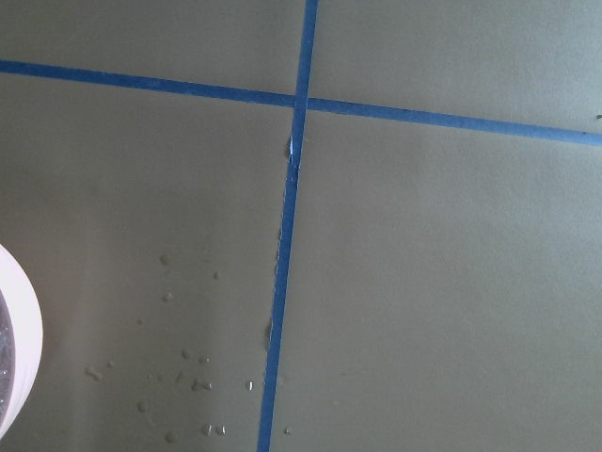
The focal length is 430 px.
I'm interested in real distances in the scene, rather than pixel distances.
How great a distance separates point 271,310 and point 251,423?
0.094 m

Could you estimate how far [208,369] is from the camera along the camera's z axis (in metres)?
0.356

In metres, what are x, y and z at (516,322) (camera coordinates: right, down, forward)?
(0.185, 0.084, 0.374)

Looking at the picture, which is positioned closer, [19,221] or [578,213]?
[19,221]

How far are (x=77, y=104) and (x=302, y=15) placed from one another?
198mm

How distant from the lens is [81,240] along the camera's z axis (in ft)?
1.149

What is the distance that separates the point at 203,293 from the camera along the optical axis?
1.169 feet

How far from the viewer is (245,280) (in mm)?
359

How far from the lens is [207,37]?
14.15 inches

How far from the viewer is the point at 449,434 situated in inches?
14.52

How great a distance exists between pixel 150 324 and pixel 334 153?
8.14 inches

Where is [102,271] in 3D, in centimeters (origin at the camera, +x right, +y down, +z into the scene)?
(-16.1, 3.8, 35.1)

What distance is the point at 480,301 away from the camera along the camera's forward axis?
14.66 inches

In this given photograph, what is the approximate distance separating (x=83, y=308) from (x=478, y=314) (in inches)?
12.90

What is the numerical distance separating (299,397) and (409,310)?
4.62 inches

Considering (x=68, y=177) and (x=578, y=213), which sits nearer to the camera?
(x=68, y=177)

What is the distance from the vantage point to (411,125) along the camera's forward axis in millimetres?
370

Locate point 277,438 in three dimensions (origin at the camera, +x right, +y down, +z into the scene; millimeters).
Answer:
(-20, 176, 359)

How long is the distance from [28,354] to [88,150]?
16.2 cm

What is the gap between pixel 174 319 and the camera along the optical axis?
35.4 centimetres
